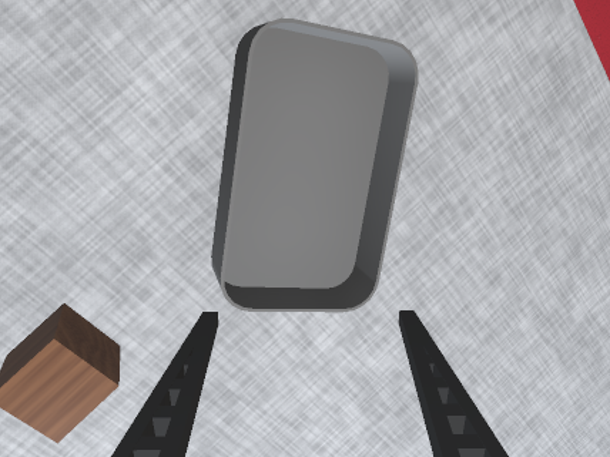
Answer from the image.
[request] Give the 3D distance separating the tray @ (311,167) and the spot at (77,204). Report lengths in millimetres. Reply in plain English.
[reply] Between the tray @ (311,167) and the spot at (77,204), the distance is 133 millimetres.
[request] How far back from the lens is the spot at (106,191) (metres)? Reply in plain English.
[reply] Relative to the camera, the spot at (106,191) sits at a depth of 0.277 metres.
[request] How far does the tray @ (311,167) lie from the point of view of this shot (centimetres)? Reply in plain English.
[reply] The estimated depth of the tray @ (311,167) from the camera is 30.7 centimetres.
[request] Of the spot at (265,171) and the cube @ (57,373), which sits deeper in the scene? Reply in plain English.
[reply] When the spot at (265,171) and the cube @ (57,373) are compared by camera distance, the farther is the spot at (265,171).
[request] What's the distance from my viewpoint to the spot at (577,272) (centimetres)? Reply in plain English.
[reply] The distance from the camera to the spot at (577,272) is 40.8 centimetres.
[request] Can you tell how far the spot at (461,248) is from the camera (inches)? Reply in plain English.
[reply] In this image, the depth of the spot at (461,248) is roughly 14.3 inches.
